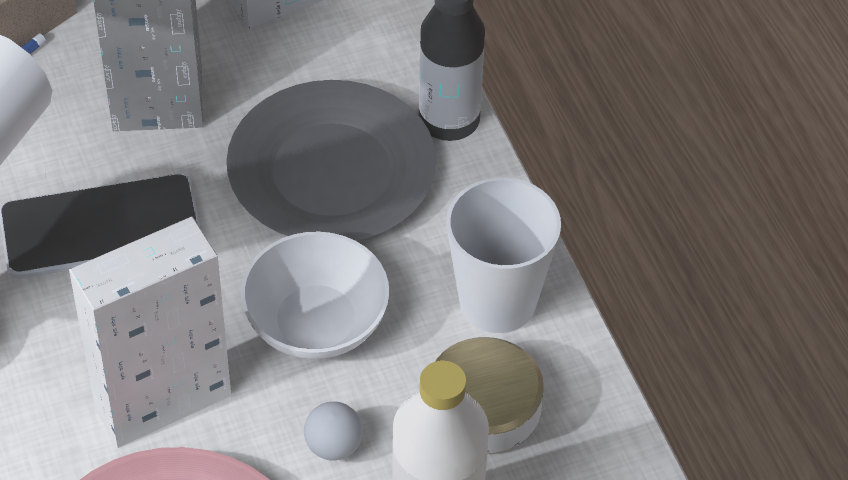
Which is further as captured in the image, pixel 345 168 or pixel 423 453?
pixel 345 168

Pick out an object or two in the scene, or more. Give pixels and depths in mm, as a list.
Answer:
- cup (501, 238): 1726 mm
- box (153, 330): 1567 mm

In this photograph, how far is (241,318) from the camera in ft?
5.662

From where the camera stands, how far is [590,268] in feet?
9.332

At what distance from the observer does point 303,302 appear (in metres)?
1.731

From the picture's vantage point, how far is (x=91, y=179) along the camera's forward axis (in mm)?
1804

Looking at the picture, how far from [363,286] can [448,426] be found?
271mm

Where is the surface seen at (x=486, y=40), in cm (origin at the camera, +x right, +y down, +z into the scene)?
(8.5, -27.1, 307.1)

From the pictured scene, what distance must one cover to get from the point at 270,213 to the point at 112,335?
10.14 inches

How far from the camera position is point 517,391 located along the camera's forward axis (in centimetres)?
164.9

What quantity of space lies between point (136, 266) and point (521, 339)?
0.332 m

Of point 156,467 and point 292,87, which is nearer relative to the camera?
point 156,467

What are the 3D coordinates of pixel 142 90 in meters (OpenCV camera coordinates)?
(-0.224, -0.119, 1.795)

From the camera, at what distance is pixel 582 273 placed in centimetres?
284.0

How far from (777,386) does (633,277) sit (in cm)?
23.2

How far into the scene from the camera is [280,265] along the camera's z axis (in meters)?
1.732

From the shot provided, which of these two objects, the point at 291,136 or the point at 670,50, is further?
the point at 670,50

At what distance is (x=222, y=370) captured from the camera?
165.1 centimetres
